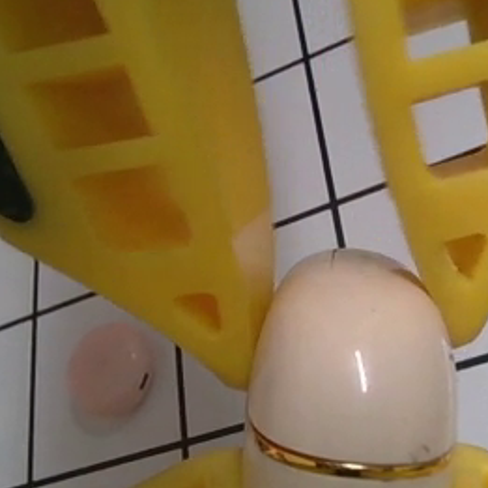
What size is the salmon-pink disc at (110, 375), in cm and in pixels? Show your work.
True size ~ 4.8 cm
Edges: (110, 324), (110, 417)
Apparent size = 417 - 324 = 93 px
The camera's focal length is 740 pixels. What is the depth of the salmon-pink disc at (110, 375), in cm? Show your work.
Depth = focal length * true size / apparent size = 740 * 4.8 / 93 = 38.2 cm
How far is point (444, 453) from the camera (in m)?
0.073
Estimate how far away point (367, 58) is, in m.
0.072
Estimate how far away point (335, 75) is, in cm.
41.6
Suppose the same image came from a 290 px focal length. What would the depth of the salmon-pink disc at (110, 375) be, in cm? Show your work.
Depth = focal length * true size / apparent size = 290 * 4.8 / 93 = 15.0 cm
